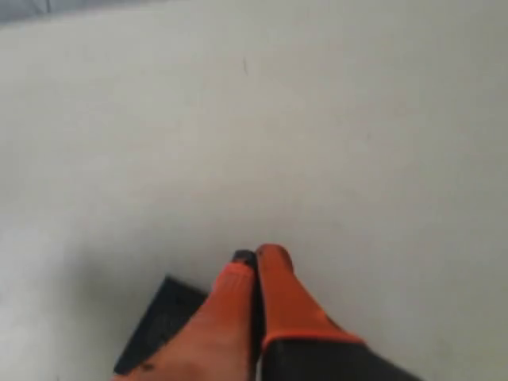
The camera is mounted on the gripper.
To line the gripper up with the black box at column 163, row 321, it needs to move 7.2 centimeters left.
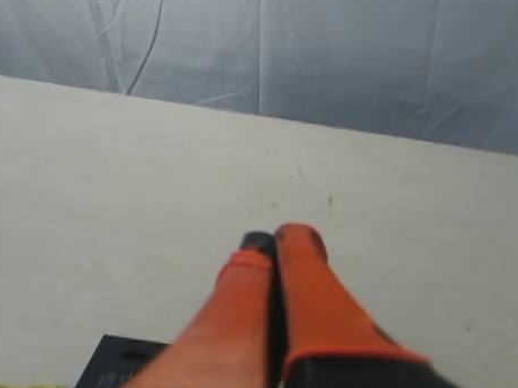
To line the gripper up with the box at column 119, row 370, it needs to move 9.2 centimeters left.
